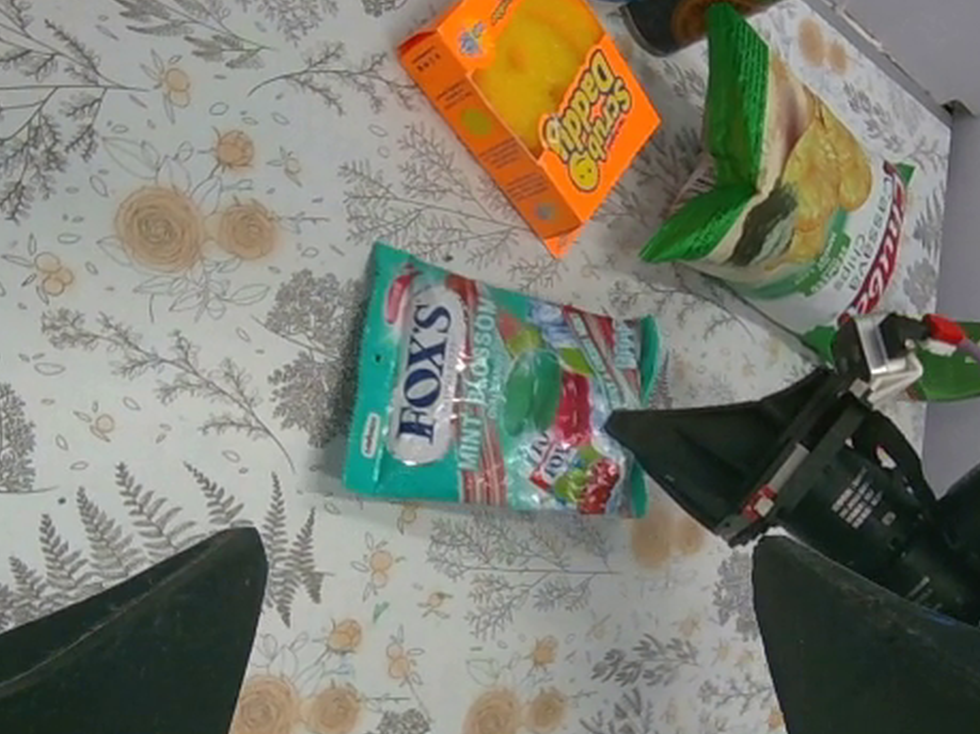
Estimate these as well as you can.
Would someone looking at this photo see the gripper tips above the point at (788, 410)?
No.

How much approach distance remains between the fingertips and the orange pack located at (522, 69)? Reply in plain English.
Close to 38.1 centimeters.

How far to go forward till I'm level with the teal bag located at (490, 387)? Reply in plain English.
23.9 centimeters more.

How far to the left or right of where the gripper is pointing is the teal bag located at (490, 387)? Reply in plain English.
1.3 centimeters to the left or so.

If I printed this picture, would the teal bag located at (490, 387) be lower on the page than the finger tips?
No.

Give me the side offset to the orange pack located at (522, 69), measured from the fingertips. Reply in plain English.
My estimate is 0.4 centimeters to the right.

